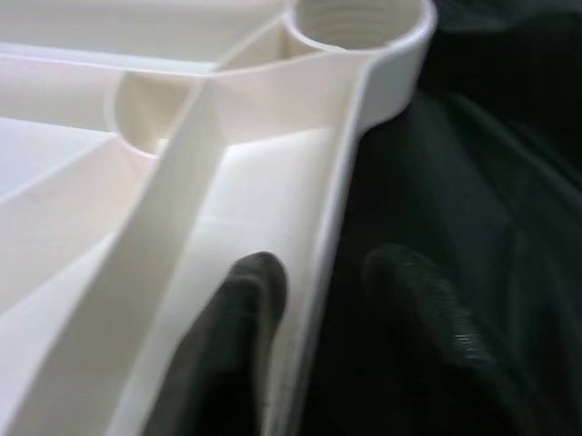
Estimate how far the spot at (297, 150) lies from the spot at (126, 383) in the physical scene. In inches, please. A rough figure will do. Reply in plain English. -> Measured point to point, the spot at (126, 383) and the spot at (297, 150) are 4 in apart.
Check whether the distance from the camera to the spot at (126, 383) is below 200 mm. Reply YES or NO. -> YES
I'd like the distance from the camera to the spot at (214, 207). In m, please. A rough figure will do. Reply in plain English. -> The spot at (214, 207) is at a depth of 0.16 m.
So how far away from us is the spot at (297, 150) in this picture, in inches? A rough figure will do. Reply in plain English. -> In this image, the depth of the spot at (297, 150) is roughly 7 in.
